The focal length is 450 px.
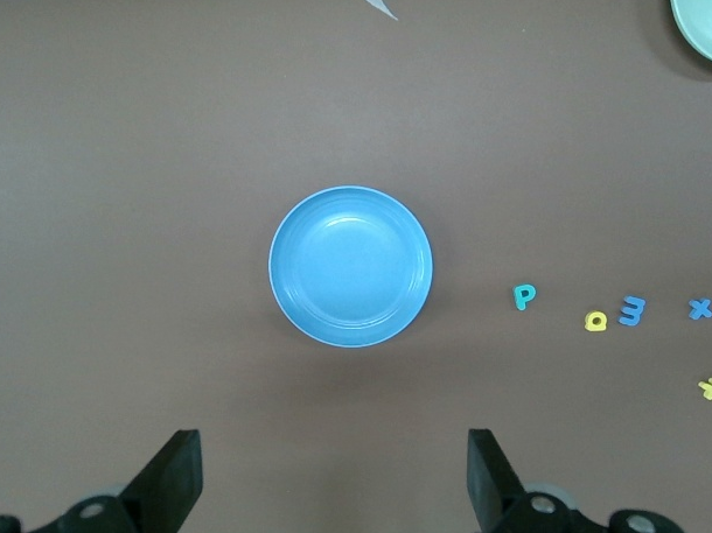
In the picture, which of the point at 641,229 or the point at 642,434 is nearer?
the point at 641,229

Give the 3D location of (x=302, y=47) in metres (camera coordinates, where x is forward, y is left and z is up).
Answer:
(0.537, 0.063, 0.261)

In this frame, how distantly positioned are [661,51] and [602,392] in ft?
1.398

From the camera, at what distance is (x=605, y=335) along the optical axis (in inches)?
22.58

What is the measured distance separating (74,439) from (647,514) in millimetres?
708

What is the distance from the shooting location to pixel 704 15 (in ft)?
1.703

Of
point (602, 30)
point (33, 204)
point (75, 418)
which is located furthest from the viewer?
point (75, 418)

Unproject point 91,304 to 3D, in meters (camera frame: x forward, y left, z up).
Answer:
(0.589, 0.343, -0.050)

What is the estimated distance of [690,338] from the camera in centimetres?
57.1

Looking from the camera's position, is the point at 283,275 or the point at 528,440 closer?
the point at 283,275

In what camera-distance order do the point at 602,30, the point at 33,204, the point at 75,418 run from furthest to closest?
the point at 75,418 → the point at 33,204 → the point at 602,30

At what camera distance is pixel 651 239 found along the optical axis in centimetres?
55.5

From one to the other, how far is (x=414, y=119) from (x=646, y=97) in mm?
279

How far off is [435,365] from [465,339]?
1.99 inches

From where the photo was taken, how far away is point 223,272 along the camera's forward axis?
577 millimetres

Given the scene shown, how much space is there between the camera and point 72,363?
60.1 centimetres

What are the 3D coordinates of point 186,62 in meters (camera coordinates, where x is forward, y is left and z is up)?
(0.544, 0.204, 0.245)

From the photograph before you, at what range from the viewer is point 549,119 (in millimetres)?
540

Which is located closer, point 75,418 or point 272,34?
point 272,34

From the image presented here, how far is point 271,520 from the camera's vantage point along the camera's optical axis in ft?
2.046

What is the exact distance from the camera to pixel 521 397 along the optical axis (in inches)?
23.13

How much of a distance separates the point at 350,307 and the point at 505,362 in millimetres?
214

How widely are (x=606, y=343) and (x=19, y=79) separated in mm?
801
